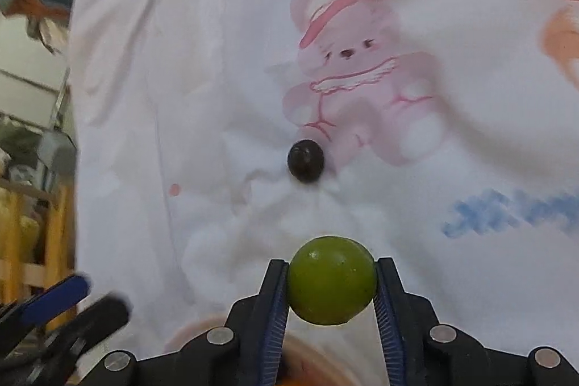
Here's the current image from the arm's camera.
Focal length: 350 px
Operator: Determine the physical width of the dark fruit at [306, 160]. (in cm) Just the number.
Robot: 2.4
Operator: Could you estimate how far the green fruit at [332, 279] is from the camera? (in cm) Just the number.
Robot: 10.7
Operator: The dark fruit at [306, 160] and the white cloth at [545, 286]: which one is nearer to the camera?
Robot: white cloth
